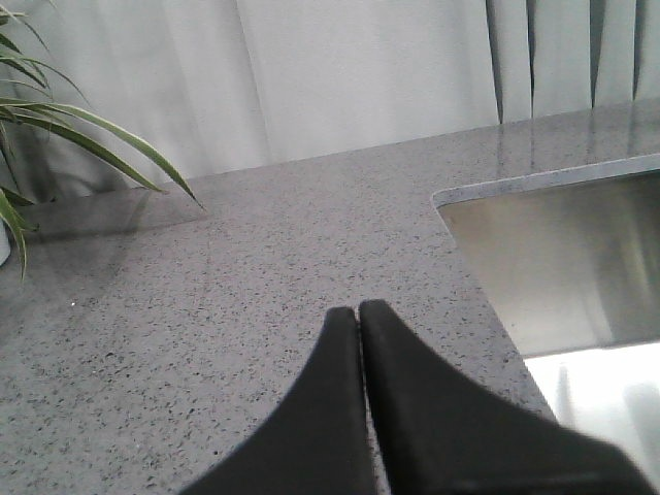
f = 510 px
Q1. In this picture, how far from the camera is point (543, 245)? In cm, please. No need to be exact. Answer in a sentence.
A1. The camera is separated from point (543, 245) by 45 cm.

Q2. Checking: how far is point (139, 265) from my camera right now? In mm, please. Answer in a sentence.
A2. Along the camera's viewing axis, point (139, 265) is 447 mm out.

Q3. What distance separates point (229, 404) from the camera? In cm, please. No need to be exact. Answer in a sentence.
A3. Point (229, 404) appears at a camera distance of 27 cm.

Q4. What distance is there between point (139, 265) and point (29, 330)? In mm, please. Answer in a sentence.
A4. The actual distance between point (139, 265) and point (29, 330) is close to 99 mm.

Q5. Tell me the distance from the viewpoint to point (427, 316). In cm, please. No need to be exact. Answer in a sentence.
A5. The camera sees point (427, 316) at a depth of 31 cm.

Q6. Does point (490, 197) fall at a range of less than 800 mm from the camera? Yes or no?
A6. yes

